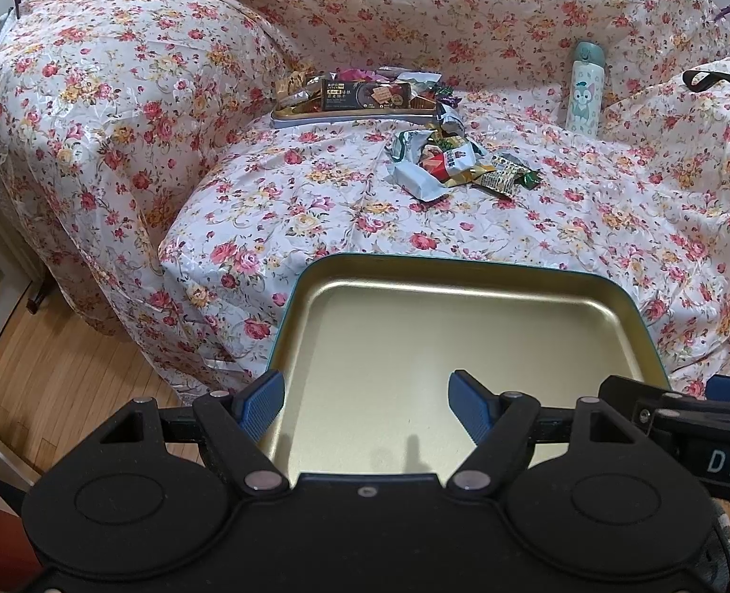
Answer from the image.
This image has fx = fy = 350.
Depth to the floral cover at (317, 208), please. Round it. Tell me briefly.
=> 38 cm, roughly.
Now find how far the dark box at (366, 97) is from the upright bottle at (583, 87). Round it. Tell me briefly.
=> Approximately 40 cm.
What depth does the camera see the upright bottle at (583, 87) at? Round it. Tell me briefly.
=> Looks like 47 cm.
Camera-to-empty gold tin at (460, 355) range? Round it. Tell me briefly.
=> 28 cm, roughly.
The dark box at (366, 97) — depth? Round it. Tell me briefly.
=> Around 49 cm.
